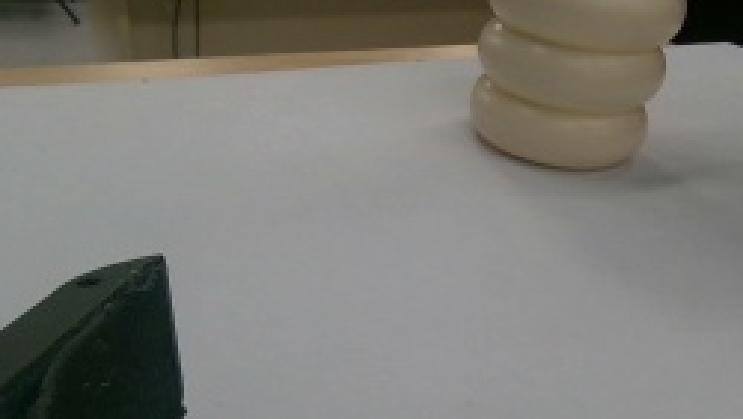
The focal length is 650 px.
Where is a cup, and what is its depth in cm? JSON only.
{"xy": [578, 31], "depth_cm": 31.1}
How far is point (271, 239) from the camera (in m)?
0.264
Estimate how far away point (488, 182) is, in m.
0.333
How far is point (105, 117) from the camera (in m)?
0.346
